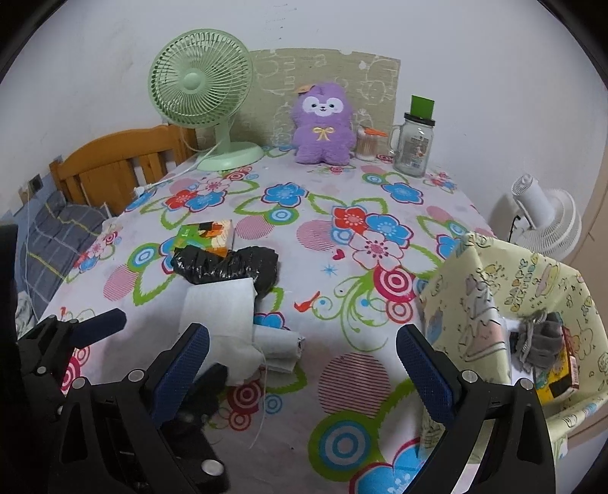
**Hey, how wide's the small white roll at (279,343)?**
Around 3.7cm.

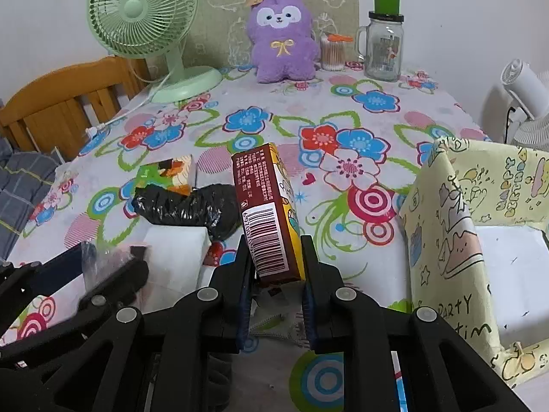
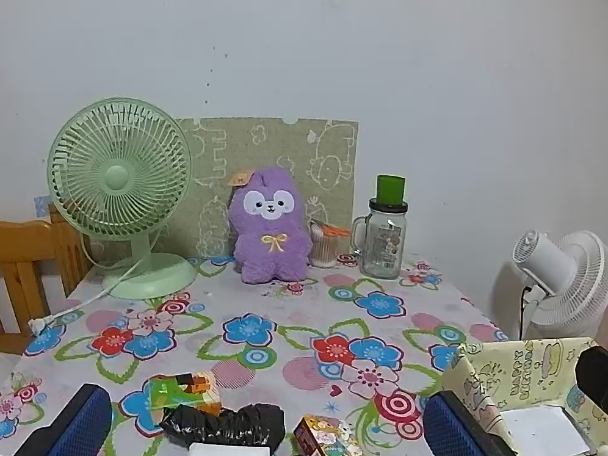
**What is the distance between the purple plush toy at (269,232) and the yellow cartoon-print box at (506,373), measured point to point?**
Around 44.4cm.

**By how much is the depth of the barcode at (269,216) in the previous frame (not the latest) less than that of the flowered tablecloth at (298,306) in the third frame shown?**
48.2cm.

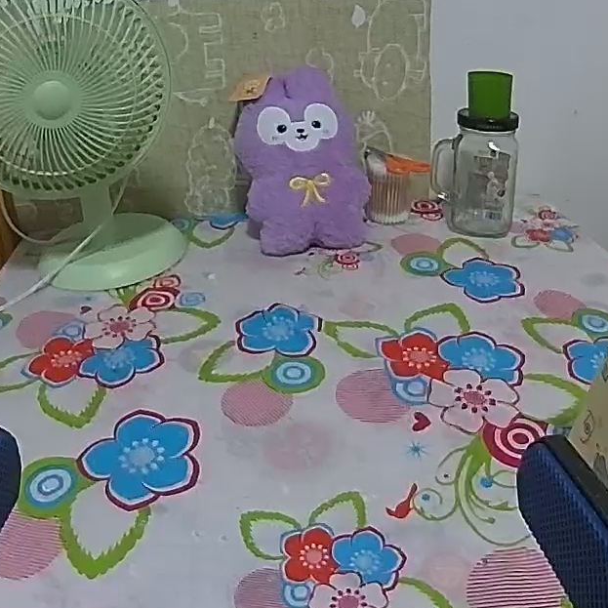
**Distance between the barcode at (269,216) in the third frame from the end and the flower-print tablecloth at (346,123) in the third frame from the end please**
Around 29.8cm.

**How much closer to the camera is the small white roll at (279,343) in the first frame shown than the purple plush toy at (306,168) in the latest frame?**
47.6cm.

